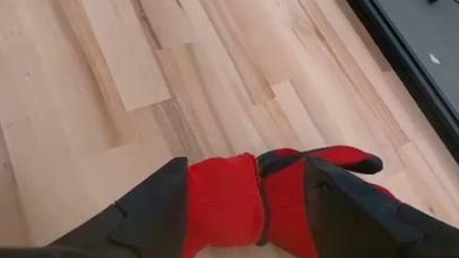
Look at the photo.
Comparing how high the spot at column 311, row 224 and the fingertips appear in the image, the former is lower.
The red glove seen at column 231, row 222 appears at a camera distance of 25.1 cm.
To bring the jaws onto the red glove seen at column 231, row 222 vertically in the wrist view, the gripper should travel 10.4 cm down.
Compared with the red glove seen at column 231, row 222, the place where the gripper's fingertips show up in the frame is higher.
